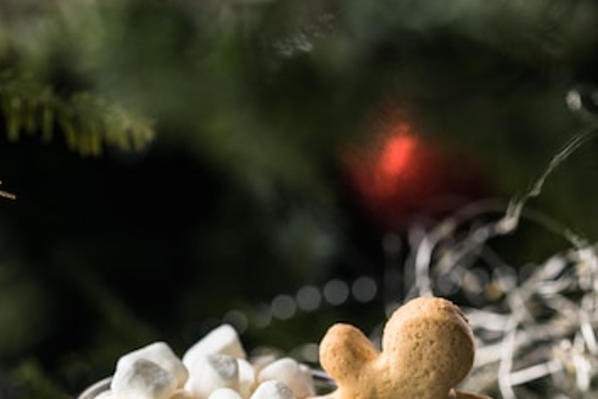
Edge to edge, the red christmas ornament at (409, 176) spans 51 millimetres.
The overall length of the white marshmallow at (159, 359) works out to 17 millimetres.
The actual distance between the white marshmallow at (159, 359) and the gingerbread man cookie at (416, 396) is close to 69 millimetres.
